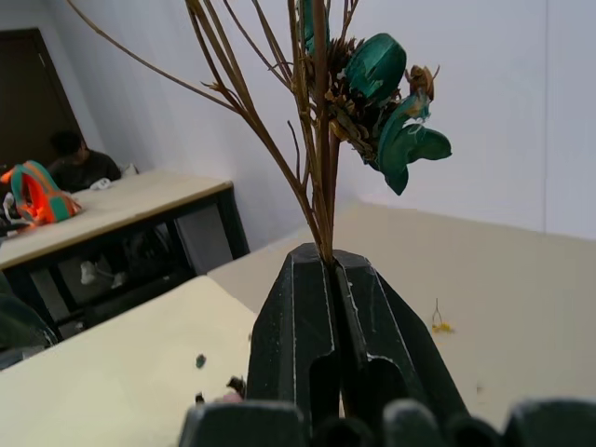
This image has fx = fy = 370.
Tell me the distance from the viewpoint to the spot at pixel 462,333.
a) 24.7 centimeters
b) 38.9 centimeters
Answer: b
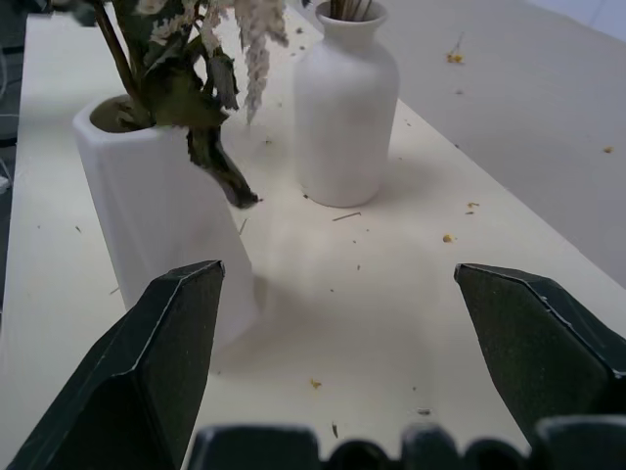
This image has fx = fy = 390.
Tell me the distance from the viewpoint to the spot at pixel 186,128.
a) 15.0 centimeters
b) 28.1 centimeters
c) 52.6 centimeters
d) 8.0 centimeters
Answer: a
